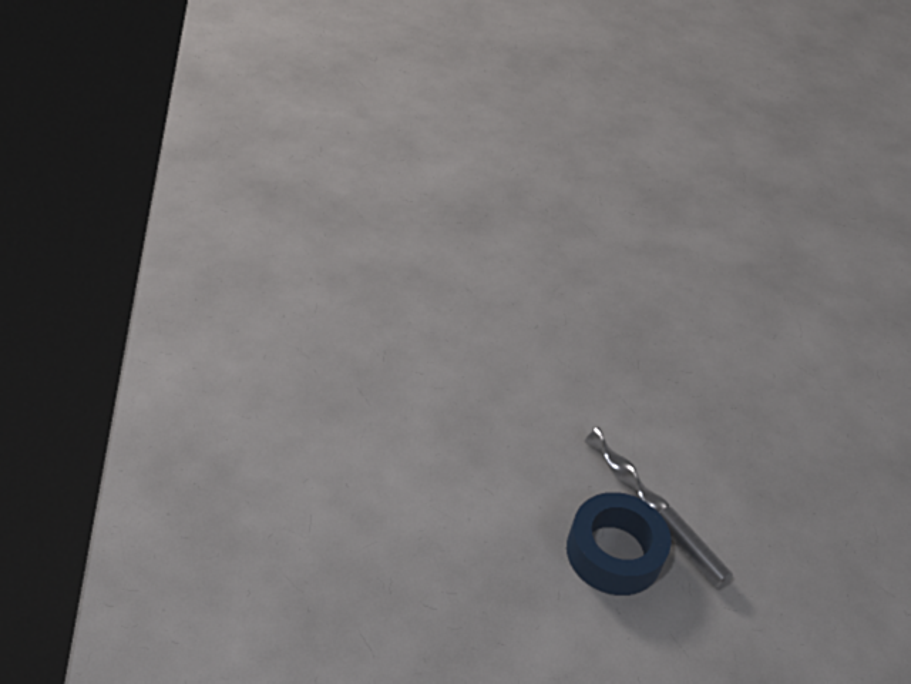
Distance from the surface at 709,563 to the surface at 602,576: 6 centimetres
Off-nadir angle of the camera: 44°
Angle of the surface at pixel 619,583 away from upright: 0°
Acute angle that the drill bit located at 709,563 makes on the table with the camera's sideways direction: 55°
